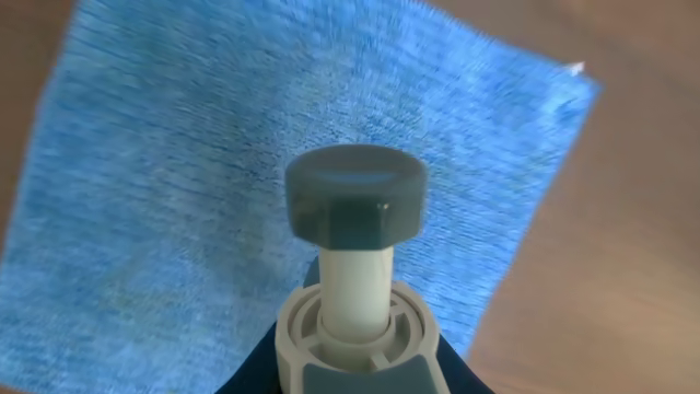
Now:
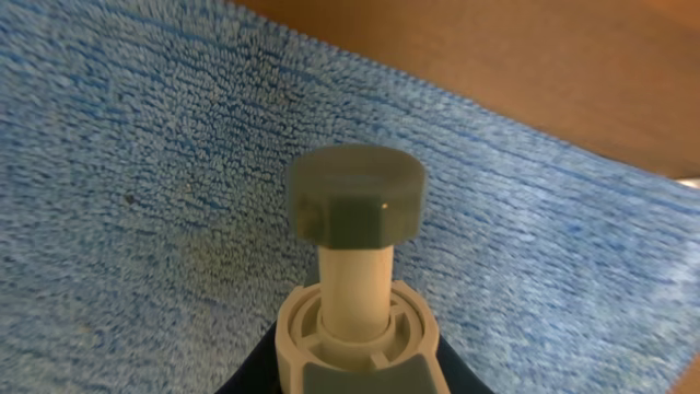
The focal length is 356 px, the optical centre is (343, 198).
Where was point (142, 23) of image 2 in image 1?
out of view
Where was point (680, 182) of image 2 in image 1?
[544, 79]
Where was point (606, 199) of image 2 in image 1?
[508, 82]
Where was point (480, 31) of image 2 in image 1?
out of view
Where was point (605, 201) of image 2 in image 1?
[507, 83]
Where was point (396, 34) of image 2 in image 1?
out of view
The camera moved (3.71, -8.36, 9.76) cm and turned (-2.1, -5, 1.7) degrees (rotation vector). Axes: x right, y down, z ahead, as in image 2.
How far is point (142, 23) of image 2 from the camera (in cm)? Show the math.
Match in image 1: out of view, so can't triangulate
Estimated depth ~ 9.7 cm
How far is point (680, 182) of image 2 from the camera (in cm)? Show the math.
Match in image 1: (544, 79)
Lens distortion: small
With the camera's turn undone = (544, 79) rotated by (2.1, 5, -1.7) degrees = (586, 50)
Disparity in y = 50 - 182 = -132 px
Pixels from centre = 50 - 198 = -148 px
Depth = (focal length * move down - pixels from centre * move ahead) / disparity = (356 * (-8.36) - (-148) * 9.76) / (-132) = (-2976.16 - (-1444.48)) / (-132) = -1531.68 / (-132) = 11.6 cm
